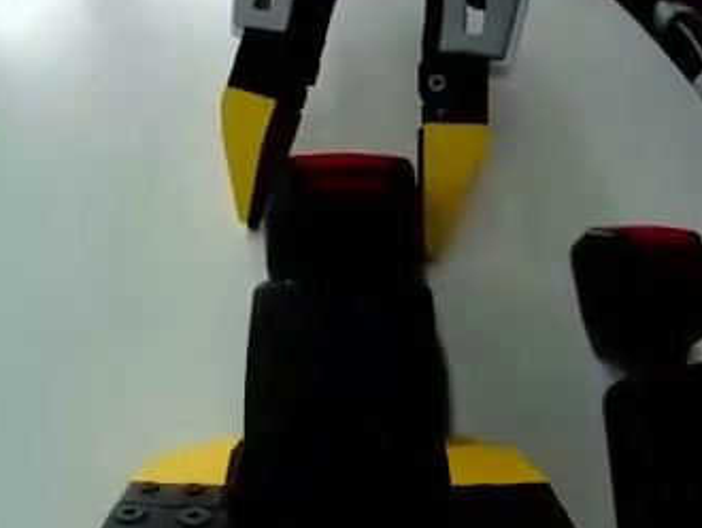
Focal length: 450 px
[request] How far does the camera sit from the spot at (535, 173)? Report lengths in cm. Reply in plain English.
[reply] The camera sees the spot at (535, 173) at a depth of 18.2 centimeters.
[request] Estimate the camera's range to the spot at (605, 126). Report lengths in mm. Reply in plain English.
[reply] In this image, the depth of the spot at (605, 126) is roughly 200 millimeters.
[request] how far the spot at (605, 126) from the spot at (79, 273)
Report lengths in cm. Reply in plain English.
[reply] The actual distance between the spot at (605, 126) and the spot at (79, 273) is close to 25.5 centimeters.
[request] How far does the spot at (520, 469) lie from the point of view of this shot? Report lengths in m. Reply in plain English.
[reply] The spot at (520, 469) sits 0.089 meters from the camera.
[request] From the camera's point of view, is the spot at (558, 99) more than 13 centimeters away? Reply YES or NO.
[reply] YES
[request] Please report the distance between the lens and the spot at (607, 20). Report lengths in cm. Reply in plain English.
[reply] Looking through the camera, the spot at (607, 20) is about 26.0 centimeters away.
